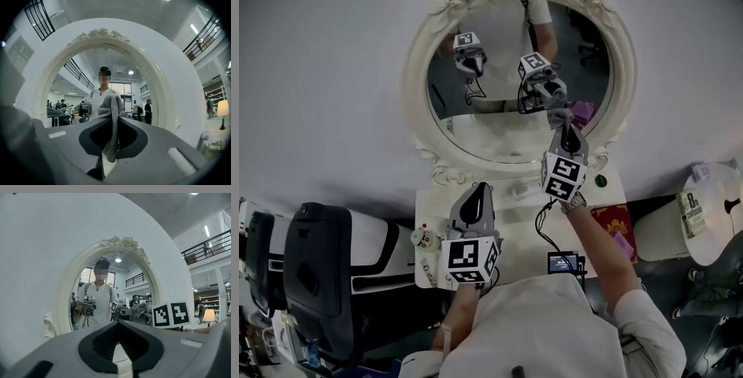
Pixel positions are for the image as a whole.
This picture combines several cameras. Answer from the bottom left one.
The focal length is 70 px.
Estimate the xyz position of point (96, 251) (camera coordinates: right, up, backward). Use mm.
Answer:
(-81, 143, -277)

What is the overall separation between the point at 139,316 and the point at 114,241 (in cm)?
36.9

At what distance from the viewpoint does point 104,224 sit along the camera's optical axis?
0.337m

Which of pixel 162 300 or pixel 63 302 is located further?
pixel 162 300

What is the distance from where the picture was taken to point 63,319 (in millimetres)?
191

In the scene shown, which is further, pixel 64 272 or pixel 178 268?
pixel 178 268

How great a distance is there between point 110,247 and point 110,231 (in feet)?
0.411

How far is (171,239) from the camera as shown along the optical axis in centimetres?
97.9

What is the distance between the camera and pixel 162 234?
764 mm

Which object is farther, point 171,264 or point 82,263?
point 171,264

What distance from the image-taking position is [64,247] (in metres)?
0.231

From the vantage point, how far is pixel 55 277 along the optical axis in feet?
0.666

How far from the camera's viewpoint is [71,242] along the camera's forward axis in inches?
9.70

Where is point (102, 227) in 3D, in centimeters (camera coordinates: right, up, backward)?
(-7.5, 32.7, -32.4)

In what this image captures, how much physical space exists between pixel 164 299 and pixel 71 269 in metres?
0.535

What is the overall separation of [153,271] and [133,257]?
5.82 inches

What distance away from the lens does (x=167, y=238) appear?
85.4cm
